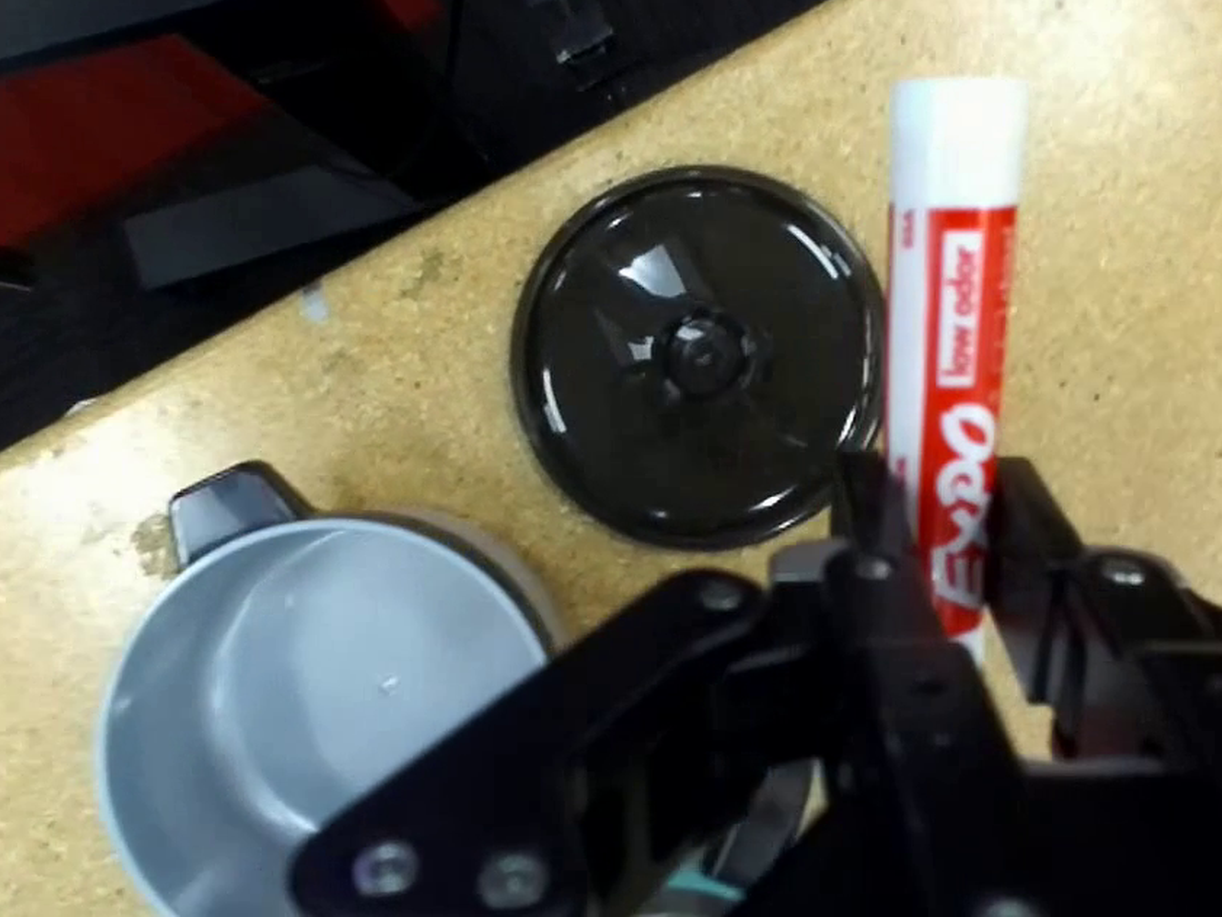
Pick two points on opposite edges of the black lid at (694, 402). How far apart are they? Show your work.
Physical size ≈ 12.2 cm
Endpoints: (688, 547), (705, 168)
Size in the image = sqrt((705 - 688)^2 + (547 - 168)^2) = 379 px
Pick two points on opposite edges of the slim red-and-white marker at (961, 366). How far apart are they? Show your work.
Physical size ≈ 1.8 cm
Endpoints: (887, 365), (1002, 367)
Size in the image = sqrt((1002 - 887)^2 + (367 - 365)^2) = 115 px
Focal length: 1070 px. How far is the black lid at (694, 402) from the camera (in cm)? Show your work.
Depth = focal length * physical size / size in the image = 1070 * 12.2 / 379 = 34.4 cm
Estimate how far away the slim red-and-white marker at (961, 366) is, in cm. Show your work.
Depth = focal length * physical size / size in the image = 1070 * 1.8 / 115 = 16.7 cm
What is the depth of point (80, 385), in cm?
108.8
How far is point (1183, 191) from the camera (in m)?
0.356
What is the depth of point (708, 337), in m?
0.336
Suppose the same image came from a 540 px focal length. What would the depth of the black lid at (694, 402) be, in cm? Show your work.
Depth = focal length * physical size / size in the image = 540 * 12.2 / 379 = 17.4 cm
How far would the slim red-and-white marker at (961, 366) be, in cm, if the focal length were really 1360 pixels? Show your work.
Depth = focal length * physical size / size in the image = 1360 * 1.8 / 115 = 21.3 cm
